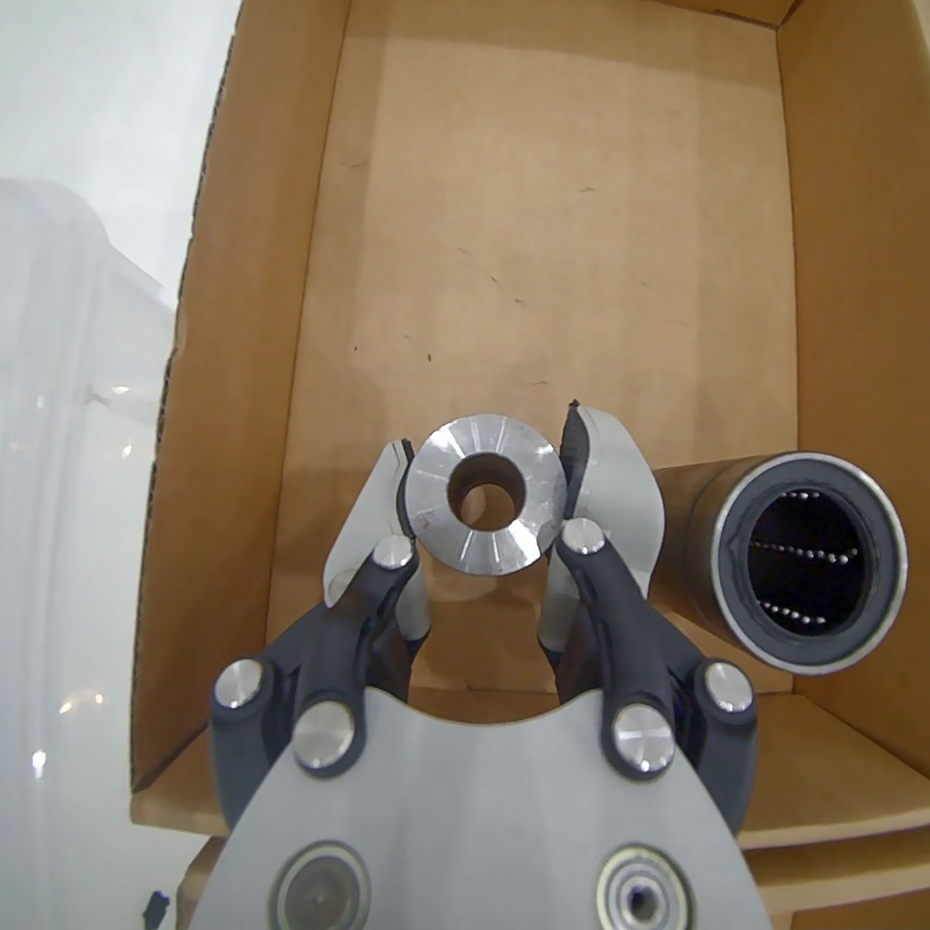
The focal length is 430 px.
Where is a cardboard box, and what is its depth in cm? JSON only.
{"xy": [733, 235], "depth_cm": 17.6}
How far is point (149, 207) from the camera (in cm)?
16.7
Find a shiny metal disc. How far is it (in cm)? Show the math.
Location: (464, 454)
Edges: (485, 414), (485, 575)
Apparent size = 575 - 414 = 161 px
Physical size ≈ 4.1 cm
Distance from the camera = focal length · physical size / apparent size = 430 · 4.1 / 161 = 11.0 cm
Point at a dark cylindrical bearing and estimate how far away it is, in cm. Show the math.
Location: (828, 556)
Edges: (779, 454), (787, 669)
Apparent size = √((787 - 779)² + (669 - 454)²) = 215 px
Physical size ≈ 4.9 cm
Distance from the camera = focal length · physical size / apparent size = 430 · 4.9 / 215 = 9.8 cm
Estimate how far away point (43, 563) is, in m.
0.151
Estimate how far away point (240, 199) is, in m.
0.116
